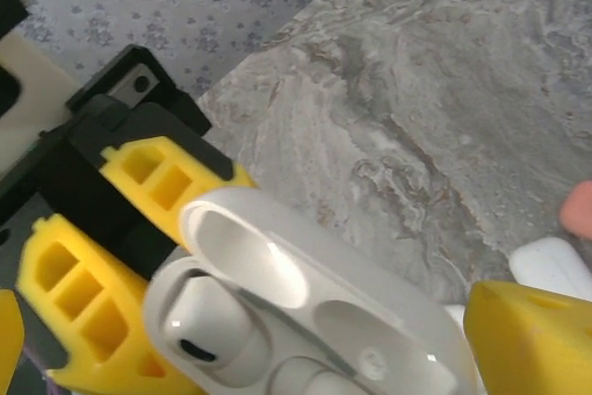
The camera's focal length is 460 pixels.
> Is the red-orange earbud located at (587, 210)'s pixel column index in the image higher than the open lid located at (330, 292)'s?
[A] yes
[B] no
[A] yes
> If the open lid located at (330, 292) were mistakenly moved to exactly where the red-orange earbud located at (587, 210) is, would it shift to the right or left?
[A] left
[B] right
[B] right
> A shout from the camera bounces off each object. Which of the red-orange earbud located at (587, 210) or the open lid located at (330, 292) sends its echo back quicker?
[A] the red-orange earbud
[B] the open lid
[B] the open lid
